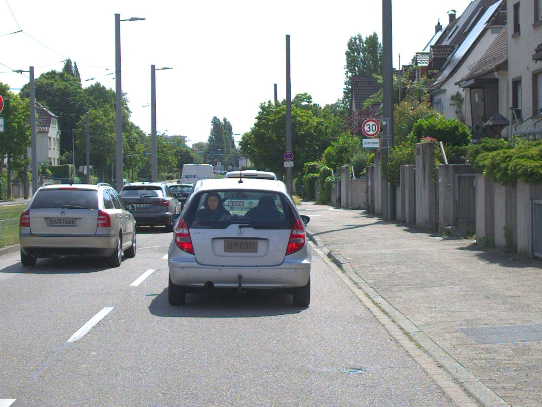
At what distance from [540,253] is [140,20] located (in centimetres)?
3443

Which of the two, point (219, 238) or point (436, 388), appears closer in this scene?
point (436, 388)

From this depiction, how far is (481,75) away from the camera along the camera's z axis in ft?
153

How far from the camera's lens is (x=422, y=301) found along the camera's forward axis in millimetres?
14909

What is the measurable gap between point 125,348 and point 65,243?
892 centimetres

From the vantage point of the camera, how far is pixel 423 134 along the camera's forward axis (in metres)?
39.7

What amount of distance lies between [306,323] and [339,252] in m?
11.2

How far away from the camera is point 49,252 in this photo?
63.7ft

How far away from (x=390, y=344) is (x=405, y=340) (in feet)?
1.14

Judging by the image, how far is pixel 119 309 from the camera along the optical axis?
13.8 meters

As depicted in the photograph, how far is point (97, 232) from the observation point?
19.3 metres

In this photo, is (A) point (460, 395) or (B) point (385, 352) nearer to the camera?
(A) point (460, 395)

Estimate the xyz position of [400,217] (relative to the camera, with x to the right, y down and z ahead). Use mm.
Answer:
(4324, 451, 38690)

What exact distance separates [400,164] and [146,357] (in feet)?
94.8

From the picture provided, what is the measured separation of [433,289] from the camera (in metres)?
16.3

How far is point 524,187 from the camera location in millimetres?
21302

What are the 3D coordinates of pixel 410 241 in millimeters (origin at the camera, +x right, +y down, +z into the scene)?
(3262, 886, 27139)

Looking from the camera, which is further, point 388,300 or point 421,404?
point 388,300

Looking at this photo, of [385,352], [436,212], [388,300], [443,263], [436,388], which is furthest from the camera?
[436,212]

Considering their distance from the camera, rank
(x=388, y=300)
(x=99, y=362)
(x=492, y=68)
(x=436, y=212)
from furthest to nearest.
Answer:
1. (x=492, y=68)
2. (x=436, y=212)
3. (x=388, y=300)
4. (x=99, y=362)

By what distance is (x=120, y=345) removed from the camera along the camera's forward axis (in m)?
10.9

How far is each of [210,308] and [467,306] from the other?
315cm

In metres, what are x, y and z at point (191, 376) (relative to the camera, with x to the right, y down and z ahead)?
(-0.63, 1.36, 9.17)
